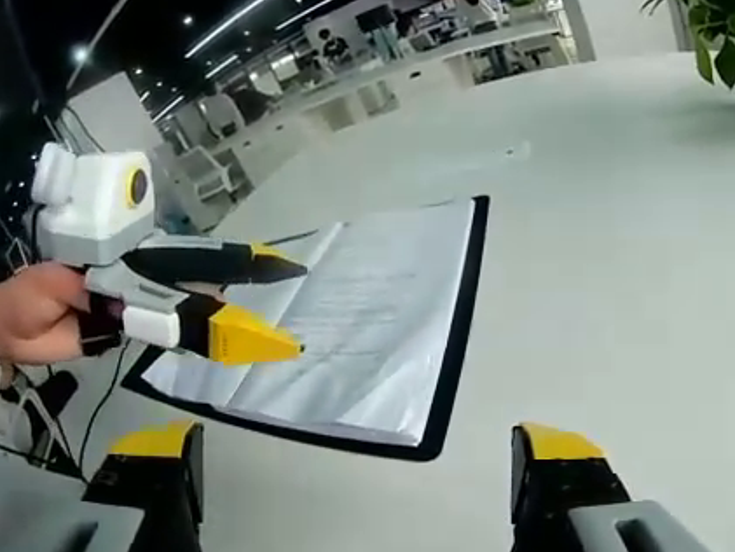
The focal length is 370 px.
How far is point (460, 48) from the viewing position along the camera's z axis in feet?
7.14

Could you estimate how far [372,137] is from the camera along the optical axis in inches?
35.23

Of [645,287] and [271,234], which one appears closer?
[645,287]

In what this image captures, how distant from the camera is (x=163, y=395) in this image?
38.0cm

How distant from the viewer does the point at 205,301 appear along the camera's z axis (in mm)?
189

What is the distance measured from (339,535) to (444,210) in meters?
0.36

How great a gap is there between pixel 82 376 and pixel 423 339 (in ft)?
2.18

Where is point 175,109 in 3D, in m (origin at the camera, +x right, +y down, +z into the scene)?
(-2.653, -2.332, 4.259)

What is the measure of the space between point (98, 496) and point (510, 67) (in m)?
4.71

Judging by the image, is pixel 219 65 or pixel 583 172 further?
pixel 219 65

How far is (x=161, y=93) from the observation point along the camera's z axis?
410.9cm

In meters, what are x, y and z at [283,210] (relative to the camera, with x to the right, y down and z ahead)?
(-0.167, -0.131, 0.716)

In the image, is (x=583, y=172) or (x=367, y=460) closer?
(x=367, y=460)

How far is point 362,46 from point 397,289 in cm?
575.2

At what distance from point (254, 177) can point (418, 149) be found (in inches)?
104.65

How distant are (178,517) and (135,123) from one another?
204.95 inches

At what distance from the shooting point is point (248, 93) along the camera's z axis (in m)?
4.39

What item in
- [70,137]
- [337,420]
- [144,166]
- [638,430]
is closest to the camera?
[638,430]

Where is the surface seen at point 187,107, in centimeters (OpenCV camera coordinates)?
(-249.1, -236.4, 433.0)

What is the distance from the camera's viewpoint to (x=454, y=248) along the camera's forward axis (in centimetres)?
35.8

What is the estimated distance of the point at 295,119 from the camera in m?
2.61

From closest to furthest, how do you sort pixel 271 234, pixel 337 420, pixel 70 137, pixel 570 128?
pixel 337 420, pixel 570 128, pixel 271 234, pixel 70 137

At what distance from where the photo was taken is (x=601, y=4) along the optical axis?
158.7cm
